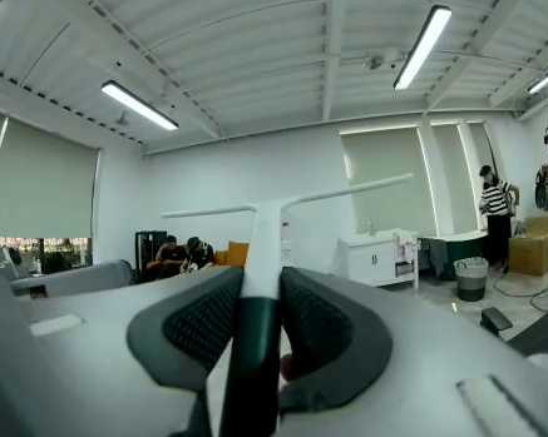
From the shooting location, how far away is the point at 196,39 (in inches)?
43.85

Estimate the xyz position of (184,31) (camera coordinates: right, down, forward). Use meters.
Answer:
(-0.774, -1.569, 1.006)

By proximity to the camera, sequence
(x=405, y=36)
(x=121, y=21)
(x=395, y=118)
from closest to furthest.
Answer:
(x=121, y=21)
(x=405, y=36)
(x=395, y=118)

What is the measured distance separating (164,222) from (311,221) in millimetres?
2759

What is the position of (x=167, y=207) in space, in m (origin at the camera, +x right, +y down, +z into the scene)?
(-2.084, -0.152, 3.393)

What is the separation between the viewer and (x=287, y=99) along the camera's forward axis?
231.9 cm

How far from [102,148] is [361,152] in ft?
14.94

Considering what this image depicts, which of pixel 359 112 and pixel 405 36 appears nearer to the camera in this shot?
pixel 405 36

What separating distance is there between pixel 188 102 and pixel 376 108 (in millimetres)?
2892

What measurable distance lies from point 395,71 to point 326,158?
5.333ft

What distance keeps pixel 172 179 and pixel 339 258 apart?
3.33 meters

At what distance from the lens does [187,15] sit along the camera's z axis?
0.85 meters

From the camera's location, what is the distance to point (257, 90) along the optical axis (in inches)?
80.73

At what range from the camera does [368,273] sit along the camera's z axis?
236.9 centimetres

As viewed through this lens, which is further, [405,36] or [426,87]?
[426,87]

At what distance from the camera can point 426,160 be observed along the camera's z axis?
263.3 centimetres

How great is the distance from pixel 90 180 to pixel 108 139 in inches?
32.29

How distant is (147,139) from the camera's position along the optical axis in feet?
10.14

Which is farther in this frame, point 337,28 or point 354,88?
point 354,88

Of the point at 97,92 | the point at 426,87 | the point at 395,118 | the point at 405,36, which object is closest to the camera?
the point at 405,36

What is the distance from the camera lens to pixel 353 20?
102.5 centimetres

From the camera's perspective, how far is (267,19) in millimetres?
1012

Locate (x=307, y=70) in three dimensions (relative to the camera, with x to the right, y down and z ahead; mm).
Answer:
(425, -1684, 1733)
